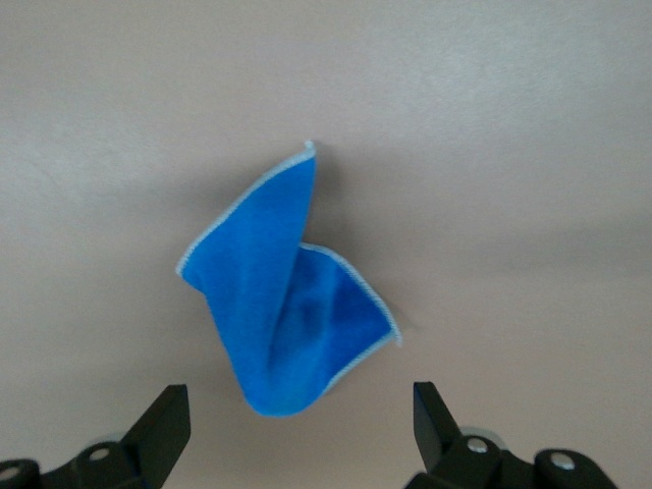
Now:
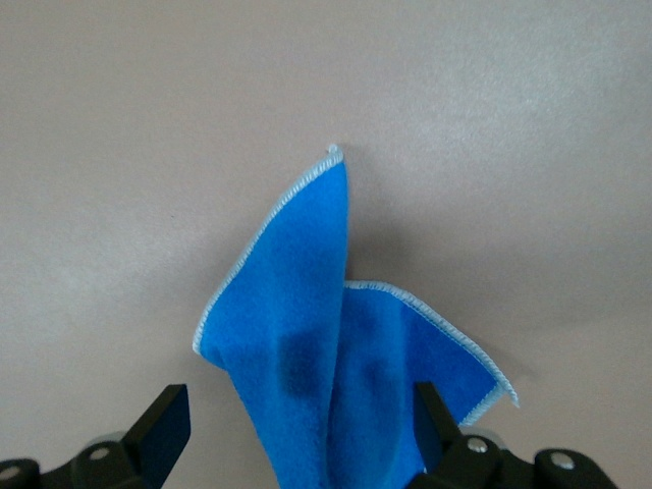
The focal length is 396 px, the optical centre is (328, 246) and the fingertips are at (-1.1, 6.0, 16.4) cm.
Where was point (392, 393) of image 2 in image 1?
[319, 325]
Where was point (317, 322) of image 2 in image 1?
[276, 271]
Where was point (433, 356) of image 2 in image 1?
[352, 305]
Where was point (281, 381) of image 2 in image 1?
[244, 305]
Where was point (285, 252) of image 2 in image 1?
[261, 218]
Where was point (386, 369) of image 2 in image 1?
[317, 308]
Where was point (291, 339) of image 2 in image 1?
[256, 279]
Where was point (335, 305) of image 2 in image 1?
[290, 261]
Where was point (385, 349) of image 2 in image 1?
[319, 295]
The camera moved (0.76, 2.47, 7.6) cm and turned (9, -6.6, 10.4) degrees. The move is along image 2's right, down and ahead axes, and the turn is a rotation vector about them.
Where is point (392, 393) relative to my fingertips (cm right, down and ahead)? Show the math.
In image 1: (319, 325)
Lens distortion: small
Corrected for the turn = (319, 325) rotated by (-9, 6.6, -10.4) degrees = (386, 389)
Shift in x = 386 - 392 = -6 px, too small to triangulate
Depth by eye: about 20.2 cm
Right of the camera = (x - centre x) * depth / focal length = (392 - 328) * 20.2 / 396 = 3.3 cm
Down from the camera = (y - centre y) * depth / focal length = (393 - 246) * 20.2 / 396 = 7.5 cm
Offset = (right, down, depth) - fingertips = (3.3, 7.5, 20.2) - (-1.1, 6.0, 16.4) = (4.4, 1.5, 3.8) cm
Between the fingers? no
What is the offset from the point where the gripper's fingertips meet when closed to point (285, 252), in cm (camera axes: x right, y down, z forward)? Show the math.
In image 1: (261, 218)
Lens distortion: small
Corrected for the turn = (261, 218) rotated by (-9, 6.6, -10.4) degrees = (309, 288)
Shift in y = 288 - 252 = 36 px
Pixels from centre = 288 - 246 = 42 px
Depth = (focal length * move down - pixels from centre * move ahead) / shift = (396 * 2.47 - 42 * 7.6) / 36 = (978.12 - 319.2) / 36 = 658.92 / 36 = 18.3 cm
Right of the camera = (x - centre x) * depth / focal length = (285 - 328) * 18.3 / 396 = -2.0 cm
Down from the camera = (y - centre y) * depth / focal length = (252 - 246) * 18.3 / 396 = 0.3 cm
Offset = (right, down, depth) - fingertips = (-2.0, 0.3, 18.3) - (-1.1, 6.0, 16.4) = (-0.9, -5.7, 1.9) cm
Between the fingers? no
